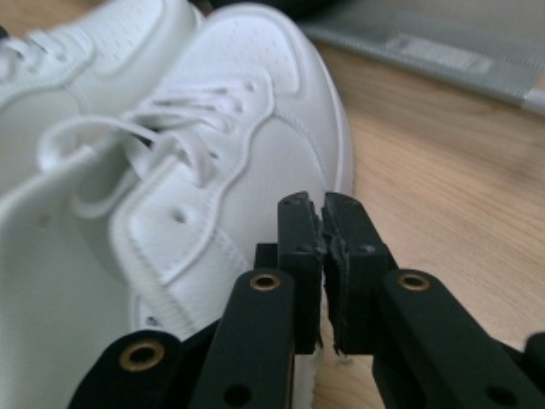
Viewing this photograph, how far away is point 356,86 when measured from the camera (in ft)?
0.76

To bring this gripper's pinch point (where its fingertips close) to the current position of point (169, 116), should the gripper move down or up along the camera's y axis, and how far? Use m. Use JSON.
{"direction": "up", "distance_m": 0.037}

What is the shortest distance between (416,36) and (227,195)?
0.605 feet

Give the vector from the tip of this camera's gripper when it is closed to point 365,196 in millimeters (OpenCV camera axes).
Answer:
(36, -10, 82)

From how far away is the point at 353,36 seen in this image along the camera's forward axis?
0.798 feet

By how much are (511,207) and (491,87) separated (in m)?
0.07

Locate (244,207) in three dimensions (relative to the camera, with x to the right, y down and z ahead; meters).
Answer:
(-0.008, 0.001, 0.108)

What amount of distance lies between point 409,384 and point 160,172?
0.09m

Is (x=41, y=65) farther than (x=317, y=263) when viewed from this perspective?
Yes

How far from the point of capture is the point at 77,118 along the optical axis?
20.7cm

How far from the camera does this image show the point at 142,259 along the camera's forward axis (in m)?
0.11

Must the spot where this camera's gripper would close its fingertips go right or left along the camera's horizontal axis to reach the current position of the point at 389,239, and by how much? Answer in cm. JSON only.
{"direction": "right", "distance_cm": 4.4}

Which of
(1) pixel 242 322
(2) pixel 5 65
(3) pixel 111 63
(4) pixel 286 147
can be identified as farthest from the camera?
(3) pixel 111 63

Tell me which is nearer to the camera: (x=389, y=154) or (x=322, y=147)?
(x=322, y=147)

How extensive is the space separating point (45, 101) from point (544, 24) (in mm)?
283

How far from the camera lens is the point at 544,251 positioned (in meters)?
0.16

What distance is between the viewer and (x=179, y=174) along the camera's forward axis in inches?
4.75

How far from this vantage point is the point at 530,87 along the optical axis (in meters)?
0.19

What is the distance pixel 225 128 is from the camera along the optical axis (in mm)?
125

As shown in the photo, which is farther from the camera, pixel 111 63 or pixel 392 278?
pixel 111 63

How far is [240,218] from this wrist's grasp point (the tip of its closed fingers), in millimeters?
24

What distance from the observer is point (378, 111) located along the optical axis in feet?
0.71

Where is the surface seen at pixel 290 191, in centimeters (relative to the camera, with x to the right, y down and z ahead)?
(0.6, -0.4, 12.7)

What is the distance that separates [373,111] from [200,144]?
13.4cm

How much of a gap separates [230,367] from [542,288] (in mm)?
157

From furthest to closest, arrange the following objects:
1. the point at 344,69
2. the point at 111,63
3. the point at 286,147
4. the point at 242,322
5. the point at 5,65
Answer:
the point at 344,69, the point at 111,63, the point at 5,65, the point at 286,147, the point at 242,322

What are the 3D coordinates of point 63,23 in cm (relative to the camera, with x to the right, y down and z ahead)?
(-20.3, -17.7, 36.6)
